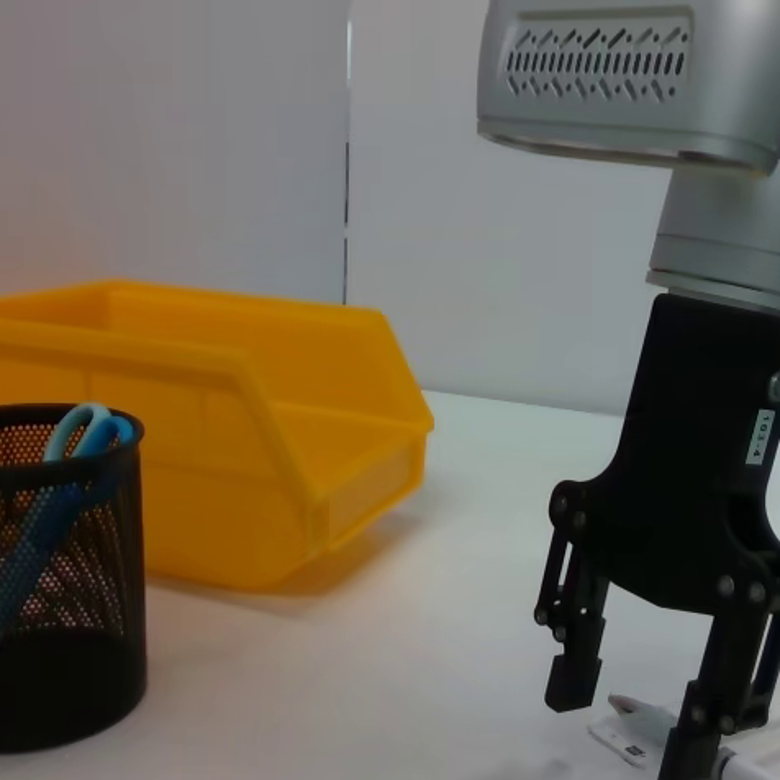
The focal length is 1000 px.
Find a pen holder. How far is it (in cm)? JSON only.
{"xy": [36, 598], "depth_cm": 34.1}
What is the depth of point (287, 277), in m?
0.81
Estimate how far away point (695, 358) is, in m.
0.28
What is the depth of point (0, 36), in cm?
50.7
